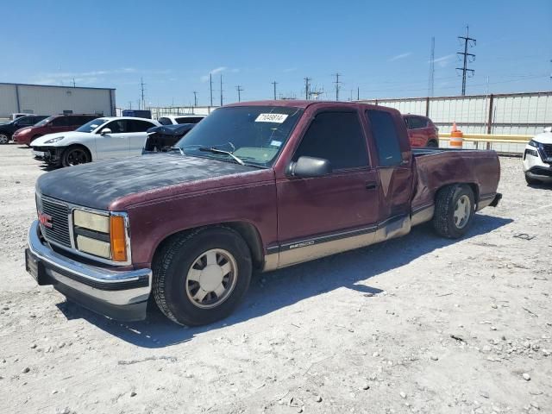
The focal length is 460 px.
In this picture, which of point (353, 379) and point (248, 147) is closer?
point (353, 379)

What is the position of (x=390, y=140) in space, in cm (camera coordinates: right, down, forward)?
(128, -75, 513)

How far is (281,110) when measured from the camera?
4.43m

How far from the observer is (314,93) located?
3616 cm

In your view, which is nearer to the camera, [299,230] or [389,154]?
[299,230]

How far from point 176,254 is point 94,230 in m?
0.60

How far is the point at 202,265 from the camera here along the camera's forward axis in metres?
3.58

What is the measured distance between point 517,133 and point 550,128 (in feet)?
31.8

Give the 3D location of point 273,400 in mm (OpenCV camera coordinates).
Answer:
(-13, 1163, 2746)

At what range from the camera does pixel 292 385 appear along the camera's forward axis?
2898 mm

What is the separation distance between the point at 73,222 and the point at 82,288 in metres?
0.50

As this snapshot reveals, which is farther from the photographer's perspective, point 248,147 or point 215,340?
point 248,147

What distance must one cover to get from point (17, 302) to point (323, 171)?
2990 millimetres

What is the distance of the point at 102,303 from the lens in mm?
3240

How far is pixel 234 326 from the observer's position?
371cm

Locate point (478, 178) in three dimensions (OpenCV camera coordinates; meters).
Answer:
(2.87, -0.41, 6.48)

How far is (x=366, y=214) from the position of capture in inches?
184

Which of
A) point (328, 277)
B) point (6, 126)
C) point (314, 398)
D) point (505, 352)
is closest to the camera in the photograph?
point (314, 398)

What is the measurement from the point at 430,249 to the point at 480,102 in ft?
58.3

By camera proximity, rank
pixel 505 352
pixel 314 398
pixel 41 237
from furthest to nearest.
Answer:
pixel 41 237
pixel 505 352
pixel 314 398

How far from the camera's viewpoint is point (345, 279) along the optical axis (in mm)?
4773

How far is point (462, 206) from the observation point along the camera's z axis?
251 inches

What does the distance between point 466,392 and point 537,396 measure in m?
0.43
